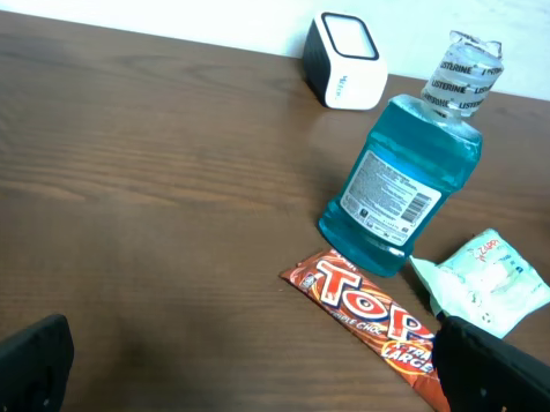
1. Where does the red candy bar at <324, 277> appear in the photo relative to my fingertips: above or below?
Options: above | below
above
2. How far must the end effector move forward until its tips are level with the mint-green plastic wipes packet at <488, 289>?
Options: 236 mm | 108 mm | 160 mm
160 mm
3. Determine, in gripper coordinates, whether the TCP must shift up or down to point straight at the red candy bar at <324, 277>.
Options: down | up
down
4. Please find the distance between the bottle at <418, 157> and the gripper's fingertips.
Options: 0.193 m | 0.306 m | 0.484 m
0.193 m
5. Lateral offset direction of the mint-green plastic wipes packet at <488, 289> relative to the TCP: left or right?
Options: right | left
right
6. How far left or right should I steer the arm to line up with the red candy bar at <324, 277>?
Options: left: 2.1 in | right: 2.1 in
right: 2.1 in
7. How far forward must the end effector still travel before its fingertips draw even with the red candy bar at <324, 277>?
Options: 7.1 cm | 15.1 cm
15.1 cm
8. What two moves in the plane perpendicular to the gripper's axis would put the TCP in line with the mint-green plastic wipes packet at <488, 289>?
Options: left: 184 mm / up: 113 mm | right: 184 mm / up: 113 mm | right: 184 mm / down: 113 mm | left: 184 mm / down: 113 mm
right: 184 mm / down: 113 mm
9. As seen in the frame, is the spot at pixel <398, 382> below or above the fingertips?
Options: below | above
below
